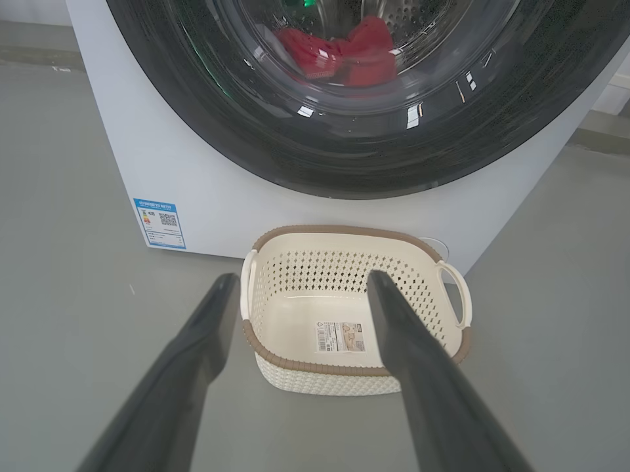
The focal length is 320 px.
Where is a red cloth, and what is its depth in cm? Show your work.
Position in the image: (359, 53)
Edge pixels: (296, 61), (392, 47)
Size in the image = sqrt((392 - 296)^2 + (61 - 47)^2) = 97 px
Actual size ≈ 12.5 cm
Distance = focal length * actual size / size in the image = 320 * 12.5 / 97 = 41.2 cm
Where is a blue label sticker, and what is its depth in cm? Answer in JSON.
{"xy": [158, 214], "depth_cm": 52.7}
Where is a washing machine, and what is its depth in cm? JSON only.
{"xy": [371, 113], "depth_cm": 38.2}
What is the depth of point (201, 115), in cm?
36.3
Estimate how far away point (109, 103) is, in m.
0.40
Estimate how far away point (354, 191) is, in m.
0.41
